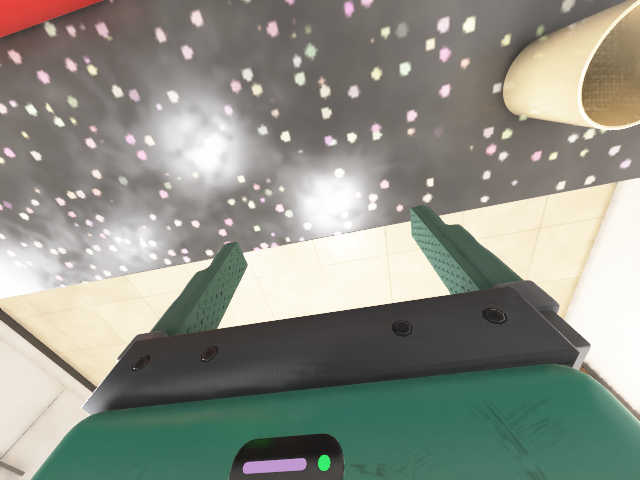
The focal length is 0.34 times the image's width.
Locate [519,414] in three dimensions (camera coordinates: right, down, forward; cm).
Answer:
(3.2, 2.8, 3.7)

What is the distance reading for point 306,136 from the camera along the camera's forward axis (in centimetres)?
21.8

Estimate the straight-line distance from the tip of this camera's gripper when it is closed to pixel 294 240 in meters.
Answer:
0.125

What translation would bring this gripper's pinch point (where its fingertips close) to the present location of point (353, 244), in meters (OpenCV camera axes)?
(0.186, 0.026, 1.164)

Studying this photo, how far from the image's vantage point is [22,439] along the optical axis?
5.244ft

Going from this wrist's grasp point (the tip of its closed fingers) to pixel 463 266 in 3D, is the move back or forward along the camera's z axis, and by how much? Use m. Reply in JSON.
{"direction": "back", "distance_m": 0.065}

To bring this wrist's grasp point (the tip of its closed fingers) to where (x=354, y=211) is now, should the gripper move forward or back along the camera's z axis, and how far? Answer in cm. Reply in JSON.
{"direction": "forward", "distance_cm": 10.1}

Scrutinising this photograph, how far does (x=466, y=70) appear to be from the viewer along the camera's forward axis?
191 mm

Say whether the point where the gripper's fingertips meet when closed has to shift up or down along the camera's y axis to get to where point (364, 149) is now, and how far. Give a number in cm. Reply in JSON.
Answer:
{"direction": "up", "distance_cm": 8.5}

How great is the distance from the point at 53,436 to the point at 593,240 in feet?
12.467

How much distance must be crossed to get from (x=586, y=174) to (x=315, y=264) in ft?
3.979

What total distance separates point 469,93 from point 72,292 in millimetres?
2251

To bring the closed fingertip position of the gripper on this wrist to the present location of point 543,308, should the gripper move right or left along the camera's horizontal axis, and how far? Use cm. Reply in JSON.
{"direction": "right", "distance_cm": 6.1}

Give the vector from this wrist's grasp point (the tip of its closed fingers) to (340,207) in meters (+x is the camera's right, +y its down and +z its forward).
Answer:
(0.020, -0.034, 0.099)

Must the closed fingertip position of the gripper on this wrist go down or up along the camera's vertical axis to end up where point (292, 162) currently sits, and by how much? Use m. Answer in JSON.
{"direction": "up", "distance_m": 0.075}

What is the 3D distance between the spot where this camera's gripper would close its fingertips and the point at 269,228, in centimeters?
12.8

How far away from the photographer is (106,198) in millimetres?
252

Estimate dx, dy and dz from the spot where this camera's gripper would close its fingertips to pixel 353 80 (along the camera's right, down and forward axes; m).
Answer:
(0.026, -0.132, 0.043)

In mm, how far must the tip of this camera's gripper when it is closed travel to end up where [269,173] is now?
118

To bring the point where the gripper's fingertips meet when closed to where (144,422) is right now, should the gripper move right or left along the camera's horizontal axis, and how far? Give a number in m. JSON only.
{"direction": "left", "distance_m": 0.039}
